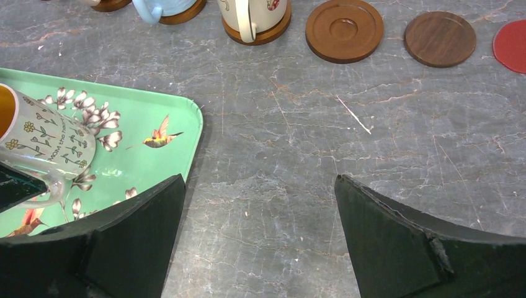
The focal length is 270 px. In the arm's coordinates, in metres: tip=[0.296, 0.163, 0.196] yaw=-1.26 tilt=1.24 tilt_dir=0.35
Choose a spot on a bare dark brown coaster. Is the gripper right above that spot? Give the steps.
Bare dark brown coaster: at (344, 27)
Spot straight below the gripper: (281, 215)
Gap right in the image ≈ 0.101 m
Gap up in the image ≈ 0.264 m
Image right, in the arm's axes = (cos(yaw), sin(yaw)) = (cos(-1.26), sin(-1.26)) = (0.306, -0.952)
Image up, in the arm's axes = (-sin(yaw), cos(yaw)) = (0.952, 0.306)
Move = gap right * image right + gap up * image up = 0.101 * (0.306, -0.952) + 0.264 * (0.952, 0.306) = (0.282, -0.015) m
New position = tip + move = (0.296, 0.163) + (0.282, -0.015) = (0.578, 0.148) m
Length of the move = sqrt(0.282^2 + (-0.015)^2) = 0.282 m
Lined up (within 0.02 m)? 0.282 >= 0.02, so no
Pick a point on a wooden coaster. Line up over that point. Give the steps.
Wooden coaster: at (439, 35)
Spot straight below the gripper: (281, 215)
Gap right in the image ≈ 0.225 m
Gap up in the image ≈ 0.236 m
Image right, in the arm's axes = (cos(yaw), sin(yaw)) = (cos(-1.26), sin(-1.26)) = (0.306, -0.952)
Image up, in the arm's axes = (-sin(yaw), cos(yaw)) = (0.952, 0.306)
Move = gap right * image right + gap up * image up = 0.225 * (0.306, -0.952) + 0.236 * (0.952, 0.306) = (0.294, -0.142) m
New position = tip + move = (0.296, 0.163) + (0.294, -0.142) = (0.590, 0.021) m
Length of the move = sqrt(0.294^2 + (-0.142)^2) = 0.326 m
Lined up to begin with (within 0.02 m)? 0.326 >= 0.02, so no
